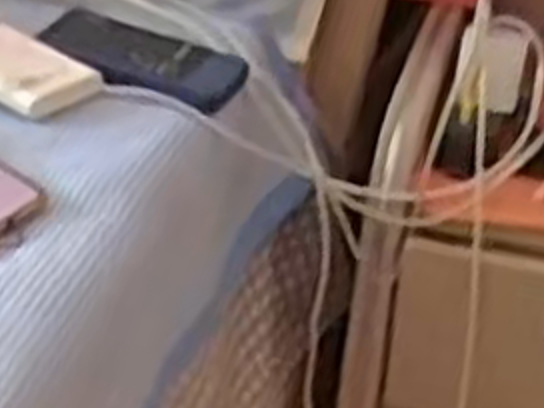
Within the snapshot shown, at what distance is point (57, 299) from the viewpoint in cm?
78.4

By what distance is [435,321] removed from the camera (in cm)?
109.5

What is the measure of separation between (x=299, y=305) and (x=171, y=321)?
30.0cm

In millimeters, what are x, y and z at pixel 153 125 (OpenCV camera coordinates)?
(-78, -52, 949)

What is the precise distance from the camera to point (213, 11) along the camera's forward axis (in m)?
1.093

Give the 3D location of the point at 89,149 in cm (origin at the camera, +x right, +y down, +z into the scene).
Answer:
(-11.5, -3.5, 90.5)

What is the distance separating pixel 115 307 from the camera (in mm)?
818

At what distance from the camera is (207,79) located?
99.6 cm

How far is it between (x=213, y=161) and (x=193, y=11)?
0.178m

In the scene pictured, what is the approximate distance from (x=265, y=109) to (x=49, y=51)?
159 mm

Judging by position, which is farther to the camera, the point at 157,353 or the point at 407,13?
the point at 407,13

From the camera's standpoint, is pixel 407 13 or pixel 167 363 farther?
pixel 407 13

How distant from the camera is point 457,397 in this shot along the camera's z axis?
1.117 metres

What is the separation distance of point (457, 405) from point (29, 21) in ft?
1.427

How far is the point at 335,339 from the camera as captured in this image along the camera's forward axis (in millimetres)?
1199

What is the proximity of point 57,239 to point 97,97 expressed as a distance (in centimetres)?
15.8

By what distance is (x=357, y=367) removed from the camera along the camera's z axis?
1.131 metres

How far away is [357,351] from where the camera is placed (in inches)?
44.42

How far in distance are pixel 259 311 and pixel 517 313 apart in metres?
0.186

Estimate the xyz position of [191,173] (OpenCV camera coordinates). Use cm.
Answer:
(-5.3, -2.0, 93.8)
